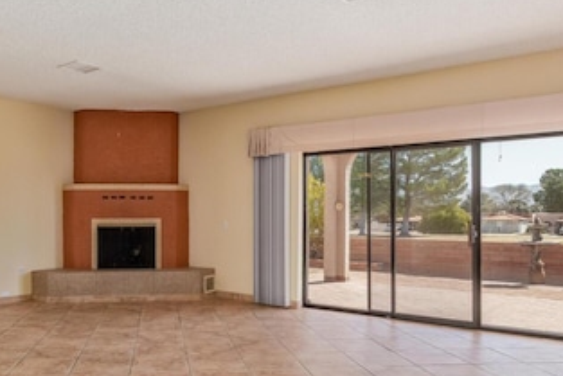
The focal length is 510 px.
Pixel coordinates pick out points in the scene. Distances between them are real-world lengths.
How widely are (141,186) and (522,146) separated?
4.90 meters

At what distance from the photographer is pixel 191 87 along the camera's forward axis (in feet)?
20.9

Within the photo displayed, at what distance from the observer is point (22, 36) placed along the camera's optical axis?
14.3ft

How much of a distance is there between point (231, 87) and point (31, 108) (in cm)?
303

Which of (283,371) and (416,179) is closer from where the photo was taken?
(283,371)

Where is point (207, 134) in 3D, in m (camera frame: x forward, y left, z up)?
(7.76, 1.16, 0.81)

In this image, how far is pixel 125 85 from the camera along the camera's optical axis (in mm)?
6165

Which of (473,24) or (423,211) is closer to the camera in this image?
(473,24)

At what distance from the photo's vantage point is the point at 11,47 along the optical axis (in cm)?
463

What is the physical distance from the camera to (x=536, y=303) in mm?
6777

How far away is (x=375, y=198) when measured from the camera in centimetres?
658

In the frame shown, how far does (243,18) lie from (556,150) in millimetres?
3478

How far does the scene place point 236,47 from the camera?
498 centimetres

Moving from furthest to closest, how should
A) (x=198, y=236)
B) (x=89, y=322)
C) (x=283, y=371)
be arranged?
(x=198, y=236)
(x=89, y=322)
(x=283, y=371)

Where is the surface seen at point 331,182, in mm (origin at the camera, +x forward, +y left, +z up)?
(7213, -628, 57)

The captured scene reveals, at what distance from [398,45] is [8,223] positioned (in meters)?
5.45

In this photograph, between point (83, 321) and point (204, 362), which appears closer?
point (204, 362)

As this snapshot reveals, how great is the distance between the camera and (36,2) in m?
3.68

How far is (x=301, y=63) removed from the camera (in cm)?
562

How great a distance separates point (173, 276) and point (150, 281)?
0.35m

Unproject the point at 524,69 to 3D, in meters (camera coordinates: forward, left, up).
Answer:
(5.65, -2.34, 1.16)

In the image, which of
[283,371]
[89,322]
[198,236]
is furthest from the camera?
[198,236]

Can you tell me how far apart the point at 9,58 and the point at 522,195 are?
5.50 meters
